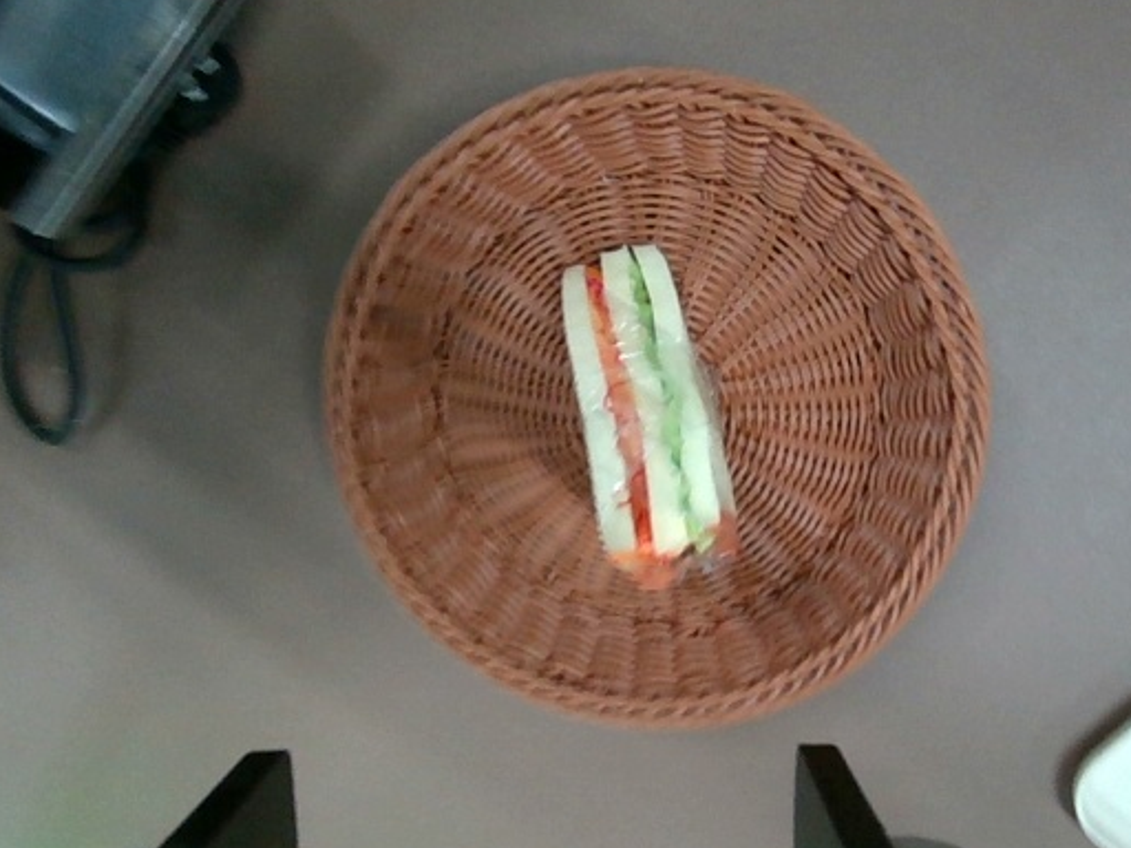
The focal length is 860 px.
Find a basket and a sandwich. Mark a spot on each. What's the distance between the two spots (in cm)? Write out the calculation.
Basket: pixel (451, 491), depth ≈ 43.5 cm
Sandwich: pixel (646, 429), depth ≈ 32.8 cm
Difference in the image plane ≈ 10.3 cm
Depth difference = 43.5 - 32.8 = 10.7 cm
Straight-line distance = sqrt(difference in the image plane^2 + depth difference^2) = sqrt(10.3^2 + 10.7^2) = 14.9 cm
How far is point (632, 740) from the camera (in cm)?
48.0
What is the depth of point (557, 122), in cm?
35.6
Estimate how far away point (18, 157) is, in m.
0.378
